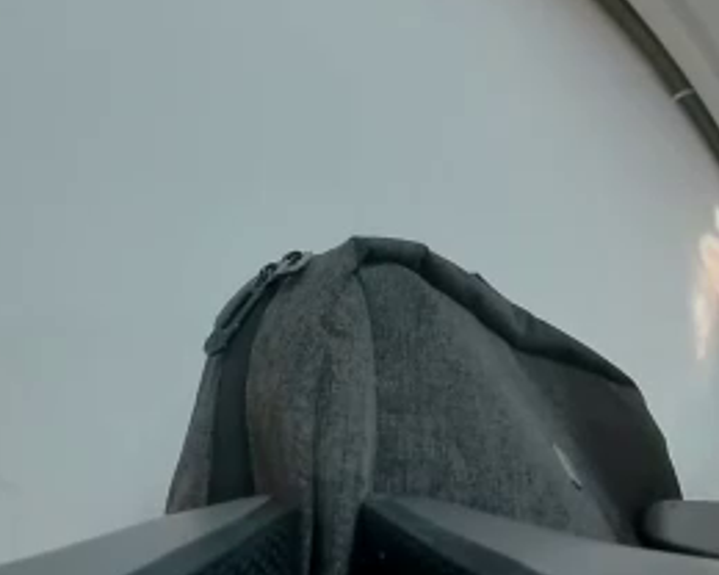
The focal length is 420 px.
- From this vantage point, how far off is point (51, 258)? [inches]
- 12.2 in
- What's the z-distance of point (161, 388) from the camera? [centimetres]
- 33.8 cm
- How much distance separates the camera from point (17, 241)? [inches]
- 11.7 in
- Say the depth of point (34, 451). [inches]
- 10.8 in
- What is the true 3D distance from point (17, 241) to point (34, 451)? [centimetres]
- 18.1 cm
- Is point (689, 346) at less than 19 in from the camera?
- no
